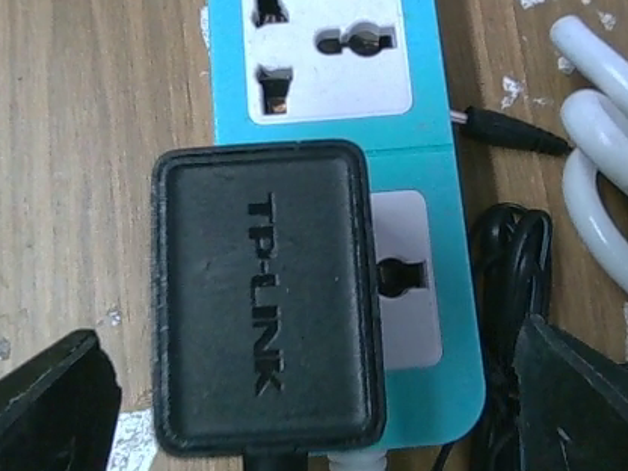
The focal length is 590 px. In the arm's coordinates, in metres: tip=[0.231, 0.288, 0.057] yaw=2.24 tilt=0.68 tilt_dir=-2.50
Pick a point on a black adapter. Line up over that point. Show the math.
Black adapter: pixel (269, 375)
Where the gripper would land: (316, 360)
Gap right in the image ≈ -0.007 m
Gap up in the image ≈ 0.001 m
Image right, in the arm's axes = (cos(yaw), sin(yaw)) = (cos(2.24), sin(2.24)) = (-0.620, 0.784)
Image up, in the arm's axes = (-sin(yaw), cos(yaw)) = (-0.784, -0.620)
Move = gap right × image right + gap up × image up = -0.007 × (-0.620, 0.784) + 0.001 × (-0.784, -0.620) = (0.004, -0.006) m
New position = tip + move = (0.231, 0.288) + (0.004, -0.006) = (0.235, 0.282) m
Length of the move = √(0.004² + (-0.006)²) = 0.007 m
Lined up already (within 0.02 m)? 0.007 < 0.02, so yes
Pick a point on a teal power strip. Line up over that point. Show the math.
Teal power strip: pixel (326, 50)
Where the gripper would land: (316, 360)
Gap right in the image ≈ 0.003 m
Gap up in the image ≈ 0.060 m
Image right, in the arm's axes = (cos(yaw), sin(yaw)) = (cos(2.24), sin(2.24)) = (-0.620, 0.784)
Image up, in the arm's axes = (-sin(yaw), cos(yaw)) = (-0.784, -0.620)
Move = gap right × image right + gap up × image up = 0.003 × (-0.620, 0.784) + 0.060 × (-0.784, -0.620) = (-0.049, -0.035) m
New position = tip + move = (0.231, 0.288) + (-0.049, -0.035) = (0.182, 0.253) m
Length of the move = √((-0.049)² + (-0.035)²) = 0.060 m
Lined up already (within 0.02 m)? 0.060 ≥ 0.02, so no
